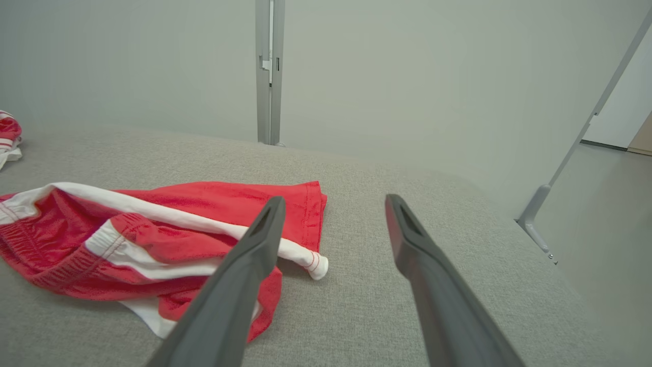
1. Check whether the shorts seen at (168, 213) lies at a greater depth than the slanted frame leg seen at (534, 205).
no
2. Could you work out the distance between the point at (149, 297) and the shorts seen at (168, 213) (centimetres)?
I'd say 6.9 centimetres.
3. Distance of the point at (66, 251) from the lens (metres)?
I'd say 0.205 metres.
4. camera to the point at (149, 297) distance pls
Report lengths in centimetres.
20.0 centimetres, roughly.
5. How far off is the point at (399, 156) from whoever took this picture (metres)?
0.855 metres from the camera.
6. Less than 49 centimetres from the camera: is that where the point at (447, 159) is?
no
